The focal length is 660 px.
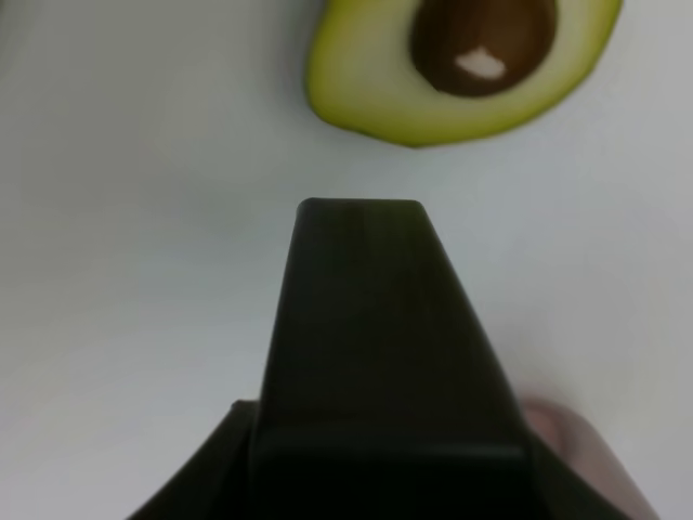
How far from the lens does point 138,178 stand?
213 mm

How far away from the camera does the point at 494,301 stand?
0.778 feet

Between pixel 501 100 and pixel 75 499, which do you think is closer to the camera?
pixel 501 100

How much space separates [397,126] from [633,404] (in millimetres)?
149

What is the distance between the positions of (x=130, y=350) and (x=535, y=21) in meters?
0.17

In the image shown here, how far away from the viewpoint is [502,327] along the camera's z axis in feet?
0.79

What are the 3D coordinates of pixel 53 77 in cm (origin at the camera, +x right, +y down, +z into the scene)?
(-8.8, -5.4, 19.9)

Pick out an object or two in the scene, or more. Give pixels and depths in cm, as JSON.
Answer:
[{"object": "bottle", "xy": [595, 459], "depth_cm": 24.7}, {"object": "halved avocado", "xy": [460, 65], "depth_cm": 17.6}]

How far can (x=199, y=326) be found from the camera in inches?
9.26

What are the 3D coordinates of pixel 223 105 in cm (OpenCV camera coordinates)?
(-3.8, -4.7, 20.5)

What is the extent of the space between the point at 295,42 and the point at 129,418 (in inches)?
5.87

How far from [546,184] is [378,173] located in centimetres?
5.7

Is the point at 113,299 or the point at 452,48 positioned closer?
the point at 452,48

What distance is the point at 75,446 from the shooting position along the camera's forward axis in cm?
25.2

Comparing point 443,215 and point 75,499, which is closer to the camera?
point 443,215

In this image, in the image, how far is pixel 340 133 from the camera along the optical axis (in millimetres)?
211

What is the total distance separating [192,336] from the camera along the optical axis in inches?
9.31

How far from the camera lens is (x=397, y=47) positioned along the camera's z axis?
0.18m
